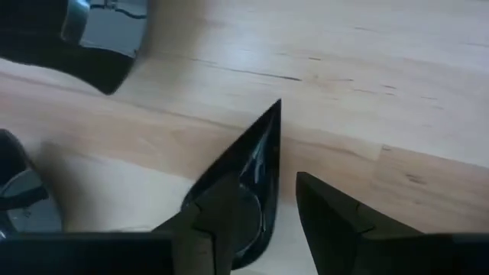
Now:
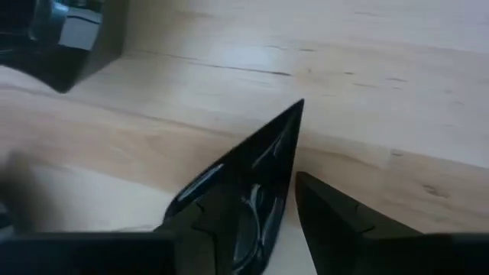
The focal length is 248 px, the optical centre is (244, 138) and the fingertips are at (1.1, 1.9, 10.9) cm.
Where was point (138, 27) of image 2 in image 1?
[163, 32]
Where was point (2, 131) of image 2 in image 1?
[36, 123]
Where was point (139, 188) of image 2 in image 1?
[162, 176]
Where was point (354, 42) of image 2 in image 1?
[354, 54]
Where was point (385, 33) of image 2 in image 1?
[381, 47]
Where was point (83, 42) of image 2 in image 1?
[124, 47]
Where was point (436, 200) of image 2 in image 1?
[417, 186]
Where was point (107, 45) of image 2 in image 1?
[141, 50]
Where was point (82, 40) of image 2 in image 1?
[122, 45]
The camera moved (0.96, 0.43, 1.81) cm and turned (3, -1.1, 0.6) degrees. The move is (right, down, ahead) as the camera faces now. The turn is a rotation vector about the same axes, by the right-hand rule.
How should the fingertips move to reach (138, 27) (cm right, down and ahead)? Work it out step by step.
Same point in image 1: (163, 32)
Lens distortion: small
Corrected for the turn = (163, 32) rotated by (-3, 1.1, -0.6) degrees = (169, 48)
Disparity in x = 169 - 138 = 31 px
Pixels from centre = 169 - 244 = -75 px
Depth = (focal length * move right - pixels from centre * move ahead) / disparity = (248 * 0.96 - (-75) * 1.81) / 31 = (238.08 - (-135.75)) / 31 = 373.83 / 31 = 12.1 cm
Right of the camera = (x - centre x) * depth / focal length = (138 - 244) * 12.1 / 248 = -5.2 cm
Down from the camera = (y - centre y) * depth / focal length = (27 - 138) * 12.1 / 248 = -5.4 cm
Offset = (right, down, depth) - fingertips = (-5.2, -5.4, 12.1) - (1.1, 1.9, 10.9) = (-6.3, -7.3, 1.2) cm
Between the fingers? no
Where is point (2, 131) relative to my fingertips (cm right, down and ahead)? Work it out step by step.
Same point in image 1: (36, 123)
Lens distortion: small
Corrected for the turn = (36, 123) rotated by (-3, 1.1, -0.6) degrees = (44, 138)
Disparity in x = 44 - 2 = 42 px
Pixels from centre = 44 - 244 = -200 px
Depth = (focal length * move right - pixels from centre * move ahead) / disparity = (248 * 0.96 - (-200) * 1.81) / 42 = (238.08 - (-362)) / 42 = 600.08 / 42 = 14.3 cm
Right of the camera = (x - centre x) * depth / focal length = (2 - 244) * 14.3 / 248 = -14.0 cm
Down from the camera = (y - centre y) * depth / focal length = (131 - 138) * 14.3 / 248 = -0.4 cm
Offset = (right, down, depth) - fingertips = (-14.0, -0.4, 14.3) - (1.1, 1.9, 10.9) = (-15.1, -2.3, 3.4) cm
Between the fingers? no
